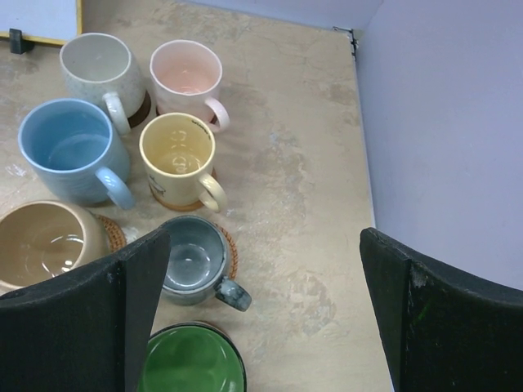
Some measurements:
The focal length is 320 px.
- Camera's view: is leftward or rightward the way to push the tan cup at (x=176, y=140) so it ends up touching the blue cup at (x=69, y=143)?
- leftward
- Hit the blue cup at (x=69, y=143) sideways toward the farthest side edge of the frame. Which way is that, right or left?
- right
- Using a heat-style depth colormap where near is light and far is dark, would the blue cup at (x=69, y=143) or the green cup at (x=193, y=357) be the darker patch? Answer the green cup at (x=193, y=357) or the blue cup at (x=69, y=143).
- the blue cup
